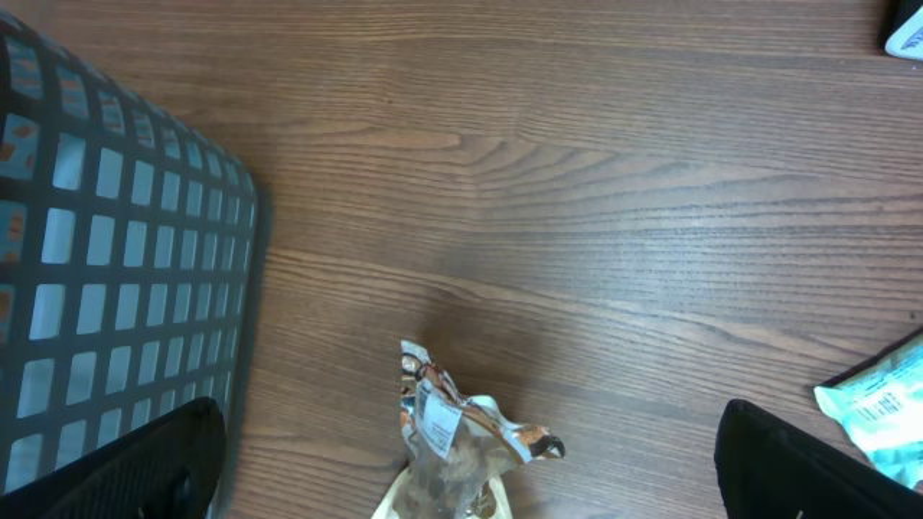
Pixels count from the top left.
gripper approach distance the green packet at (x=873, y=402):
185 millimetres
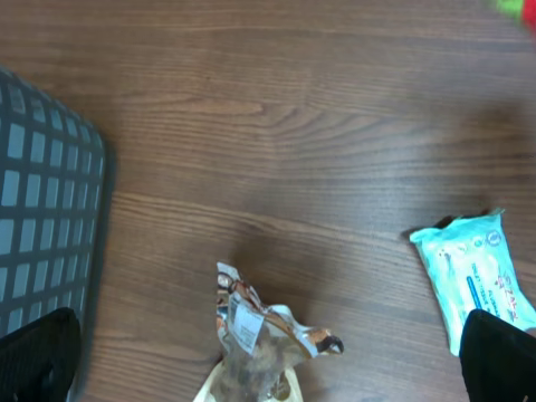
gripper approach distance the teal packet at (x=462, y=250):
203 millimetres
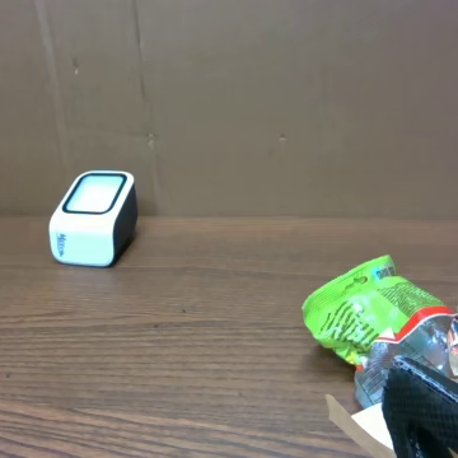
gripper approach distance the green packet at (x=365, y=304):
213 millimetres
